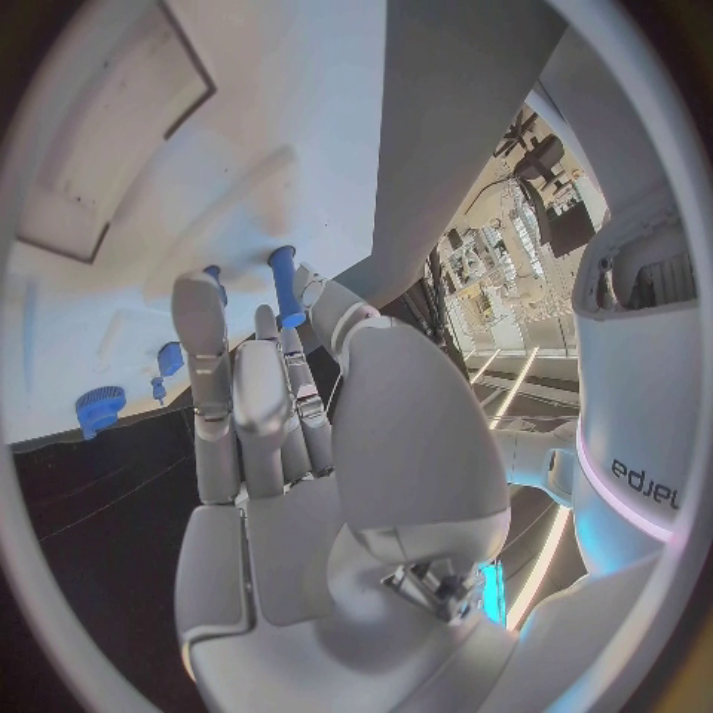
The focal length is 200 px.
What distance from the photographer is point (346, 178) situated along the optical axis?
10.7 cm

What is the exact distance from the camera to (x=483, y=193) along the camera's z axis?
5.133 feet

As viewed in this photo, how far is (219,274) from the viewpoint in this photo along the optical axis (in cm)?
10.6

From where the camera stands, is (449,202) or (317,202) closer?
(317,202)

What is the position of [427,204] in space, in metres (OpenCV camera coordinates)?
(0.085, -0.132, 0.184)

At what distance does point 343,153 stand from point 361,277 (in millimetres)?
199

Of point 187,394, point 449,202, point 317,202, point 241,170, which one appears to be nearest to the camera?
point 241,170

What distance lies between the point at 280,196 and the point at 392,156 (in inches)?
3.02

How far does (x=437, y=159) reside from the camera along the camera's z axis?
12.2 cm

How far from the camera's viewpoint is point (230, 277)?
4.67 inches

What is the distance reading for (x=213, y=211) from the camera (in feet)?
0.238

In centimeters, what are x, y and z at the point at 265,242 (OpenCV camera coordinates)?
(-5.4, -5.9, 11.5)

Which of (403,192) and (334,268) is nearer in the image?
(403,192)

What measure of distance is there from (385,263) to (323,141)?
22.6cm

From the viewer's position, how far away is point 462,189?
0.183 metres

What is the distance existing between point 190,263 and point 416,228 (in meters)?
0.241

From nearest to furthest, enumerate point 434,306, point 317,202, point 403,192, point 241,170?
1. point 241,170
2. point 317,202
3. point 403,192
4. point 434,306

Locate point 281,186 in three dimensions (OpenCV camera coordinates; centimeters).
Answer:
(-3.5, -7.1, 8.7)

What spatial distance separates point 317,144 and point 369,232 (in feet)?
0.371

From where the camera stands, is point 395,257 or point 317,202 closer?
point 317,202

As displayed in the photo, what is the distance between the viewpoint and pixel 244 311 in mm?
172

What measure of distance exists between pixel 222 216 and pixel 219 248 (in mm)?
20

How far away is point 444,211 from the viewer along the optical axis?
21.9cm
